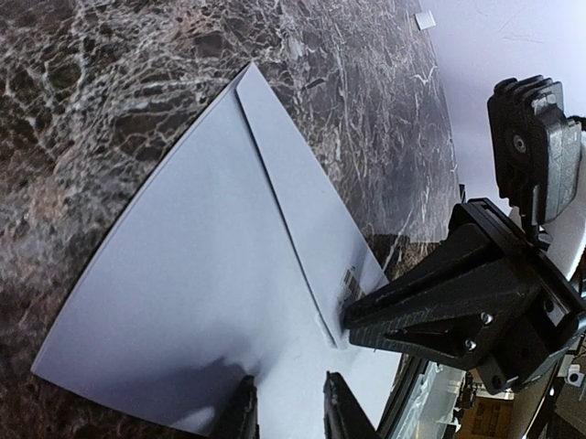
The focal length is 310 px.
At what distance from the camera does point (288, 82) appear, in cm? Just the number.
12

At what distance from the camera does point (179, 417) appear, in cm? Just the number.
7

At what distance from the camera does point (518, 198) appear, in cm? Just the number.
10

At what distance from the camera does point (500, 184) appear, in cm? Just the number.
12

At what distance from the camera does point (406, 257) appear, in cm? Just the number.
23

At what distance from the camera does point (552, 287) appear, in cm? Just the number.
11

